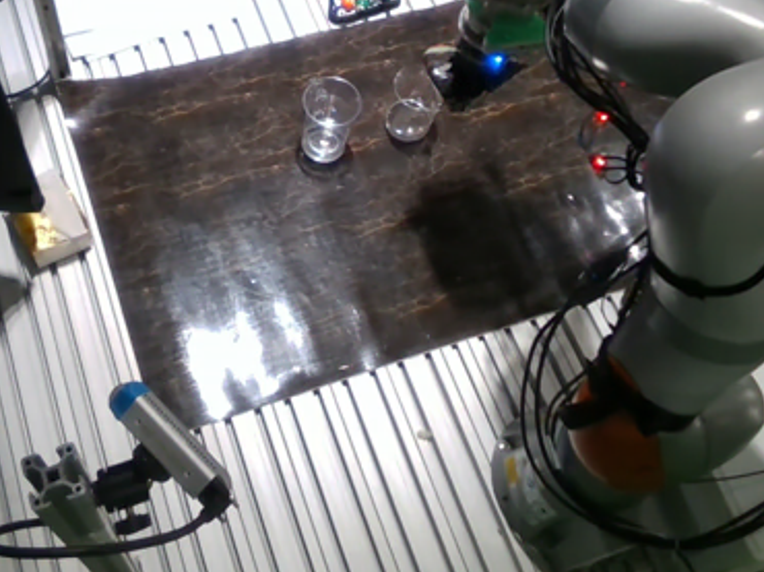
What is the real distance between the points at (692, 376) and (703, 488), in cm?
16.9
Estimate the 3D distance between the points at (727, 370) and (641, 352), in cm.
8.0
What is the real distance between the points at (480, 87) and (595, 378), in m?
0.482
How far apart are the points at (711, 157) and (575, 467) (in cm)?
42.1
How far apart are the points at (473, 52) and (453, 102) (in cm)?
13.8
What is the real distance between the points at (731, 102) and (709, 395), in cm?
31.1
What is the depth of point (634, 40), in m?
0.834
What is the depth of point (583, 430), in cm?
96.9
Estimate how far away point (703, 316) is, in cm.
83.2
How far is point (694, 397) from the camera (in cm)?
88.7
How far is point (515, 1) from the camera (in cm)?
107.6
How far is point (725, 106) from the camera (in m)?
0.716
